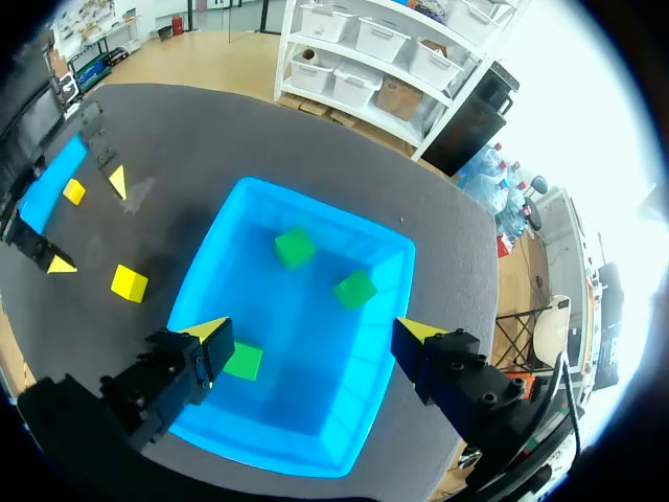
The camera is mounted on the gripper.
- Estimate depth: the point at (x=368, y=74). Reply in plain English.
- Somewhere near 106.8 cm.
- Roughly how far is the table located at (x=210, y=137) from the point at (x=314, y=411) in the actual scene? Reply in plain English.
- roughly 37.9 cm
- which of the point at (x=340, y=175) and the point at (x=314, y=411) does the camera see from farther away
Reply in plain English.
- The point at (x=340, y=175).
